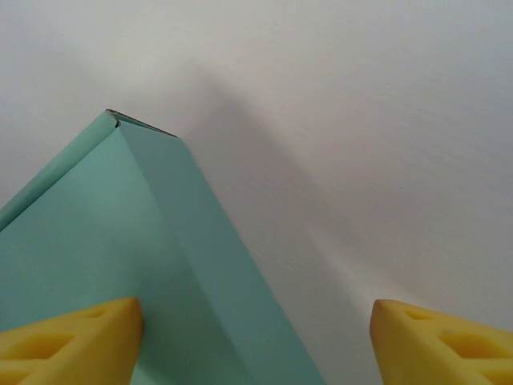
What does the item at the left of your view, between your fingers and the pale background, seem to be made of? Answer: Cardboard
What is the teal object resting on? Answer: A plain whitish surface
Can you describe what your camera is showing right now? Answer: A teal box with a slightly open corner seam sits on a pale, plain surface, with the tips of your yellow gripper fingers visible at the lower left and lower right.
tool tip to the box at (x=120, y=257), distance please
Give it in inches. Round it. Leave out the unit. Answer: 2
